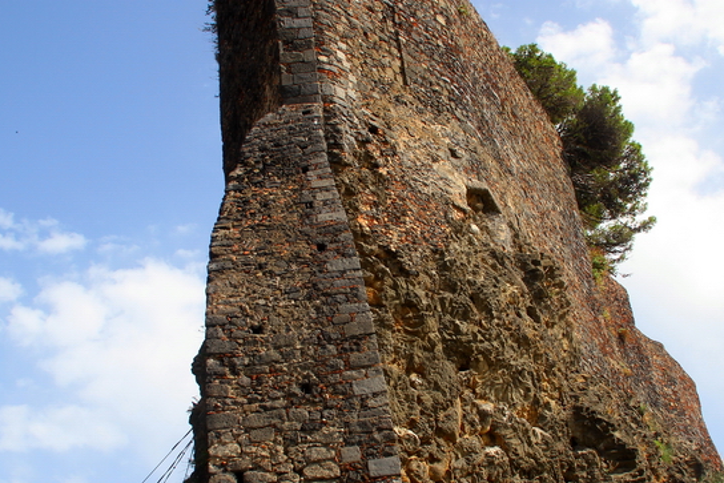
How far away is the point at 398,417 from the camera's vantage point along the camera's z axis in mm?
7591

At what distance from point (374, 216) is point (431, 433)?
212 cm

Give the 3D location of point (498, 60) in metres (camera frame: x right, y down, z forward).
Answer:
(1.98, -2.63, 13.49)

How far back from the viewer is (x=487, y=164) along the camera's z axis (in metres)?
10.9

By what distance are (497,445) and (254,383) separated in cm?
246

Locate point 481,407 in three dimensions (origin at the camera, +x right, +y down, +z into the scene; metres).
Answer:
(1.07, 1.50, 8.28)

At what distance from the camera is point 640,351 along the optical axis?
1638 cm

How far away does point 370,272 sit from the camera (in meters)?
8.26

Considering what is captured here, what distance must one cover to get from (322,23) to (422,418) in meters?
4.34

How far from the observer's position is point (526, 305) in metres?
9.65

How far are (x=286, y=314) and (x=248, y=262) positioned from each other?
58 cm

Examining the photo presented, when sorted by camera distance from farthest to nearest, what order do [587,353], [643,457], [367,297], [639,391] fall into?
[639,391]
[587,353]
[643,457]
[367,297]

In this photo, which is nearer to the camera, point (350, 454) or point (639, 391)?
point (350, 454)

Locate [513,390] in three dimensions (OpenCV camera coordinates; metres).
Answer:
(1.43, 1.41, 8.69)

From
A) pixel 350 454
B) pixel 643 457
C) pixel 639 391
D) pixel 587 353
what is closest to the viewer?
pixel 350 454

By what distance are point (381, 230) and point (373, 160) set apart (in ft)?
2.72

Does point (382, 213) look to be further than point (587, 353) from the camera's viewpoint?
No

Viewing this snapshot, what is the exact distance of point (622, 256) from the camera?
2085cm

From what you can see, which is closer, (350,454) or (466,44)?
(350,454)

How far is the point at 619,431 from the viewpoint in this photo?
9.30 metres

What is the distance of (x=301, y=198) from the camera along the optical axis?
801 centimetres

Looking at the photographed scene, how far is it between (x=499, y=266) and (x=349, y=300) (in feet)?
8.72

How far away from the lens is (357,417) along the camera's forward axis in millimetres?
6845
